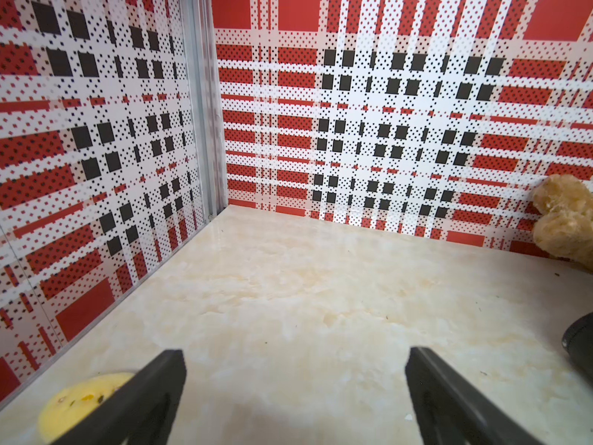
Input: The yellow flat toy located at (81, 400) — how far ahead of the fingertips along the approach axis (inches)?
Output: roughly 1.9 in
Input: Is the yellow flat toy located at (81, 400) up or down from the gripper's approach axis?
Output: down
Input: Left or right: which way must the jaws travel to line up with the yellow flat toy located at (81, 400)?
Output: left
